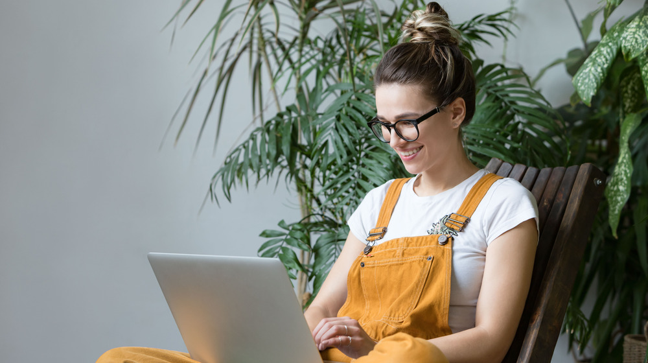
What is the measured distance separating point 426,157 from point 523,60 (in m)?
1.61

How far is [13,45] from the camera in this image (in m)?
2.42

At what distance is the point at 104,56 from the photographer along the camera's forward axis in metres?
2.53

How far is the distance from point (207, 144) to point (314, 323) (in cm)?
162

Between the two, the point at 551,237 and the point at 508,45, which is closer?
the point at 551,237

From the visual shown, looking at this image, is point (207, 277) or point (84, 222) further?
point (84, 222)

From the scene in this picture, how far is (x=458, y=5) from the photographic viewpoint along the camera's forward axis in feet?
8.45

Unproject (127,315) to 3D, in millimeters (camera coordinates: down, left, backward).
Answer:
(630, 927, -2586)

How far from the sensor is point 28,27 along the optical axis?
2.44 meters

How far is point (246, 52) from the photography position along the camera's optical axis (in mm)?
2729

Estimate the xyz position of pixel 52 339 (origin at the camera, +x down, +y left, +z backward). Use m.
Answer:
(0.72, 1.23, -2.49)

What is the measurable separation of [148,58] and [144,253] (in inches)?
36.4

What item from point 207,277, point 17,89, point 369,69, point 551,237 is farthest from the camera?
point 17,89

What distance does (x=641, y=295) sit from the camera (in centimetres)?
226

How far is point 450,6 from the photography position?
8.42ft

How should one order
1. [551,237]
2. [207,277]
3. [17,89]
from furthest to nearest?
[17,89] > [551,237] > [207,277]

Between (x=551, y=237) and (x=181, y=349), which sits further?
(x=181, y=349)

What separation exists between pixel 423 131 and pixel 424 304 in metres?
0.37

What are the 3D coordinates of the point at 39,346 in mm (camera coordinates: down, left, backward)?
(742, 1281, -2469)

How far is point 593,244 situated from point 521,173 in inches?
43.9

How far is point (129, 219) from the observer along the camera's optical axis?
8.46ft

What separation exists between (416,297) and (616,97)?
1.69 meters

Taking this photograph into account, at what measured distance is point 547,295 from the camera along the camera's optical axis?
1.10 meters
